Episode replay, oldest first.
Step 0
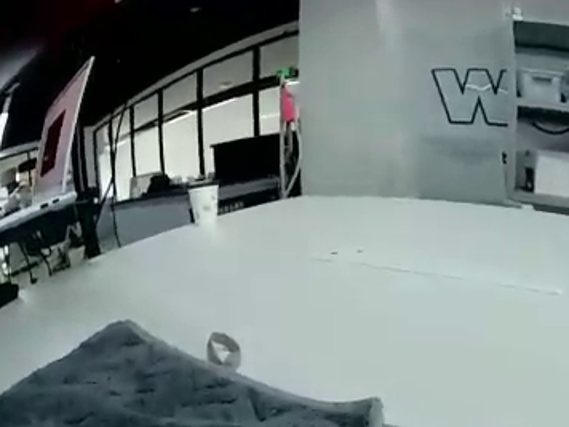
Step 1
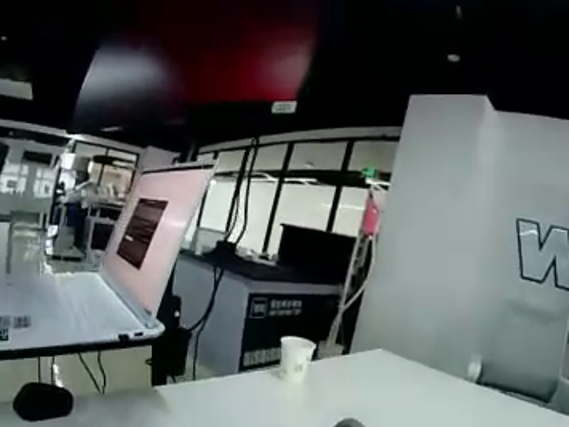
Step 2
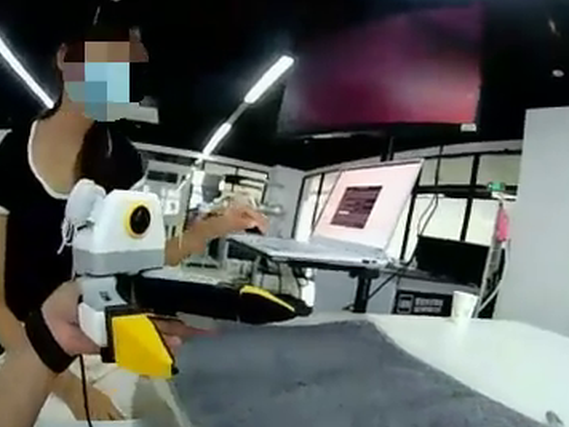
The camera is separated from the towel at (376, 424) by 0.23 meters.
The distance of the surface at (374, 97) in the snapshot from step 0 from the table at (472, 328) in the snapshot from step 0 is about 2.46 meters.
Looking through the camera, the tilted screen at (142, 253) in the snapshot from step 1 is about 0.52 meters away.
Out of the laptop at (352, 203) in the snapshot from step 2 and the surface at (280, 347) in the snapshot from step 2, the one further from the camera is the laptop at (352, 203) in the snapshot from step 2.
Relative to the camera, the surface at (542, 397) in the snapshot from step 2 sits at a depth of 0.30 meters.
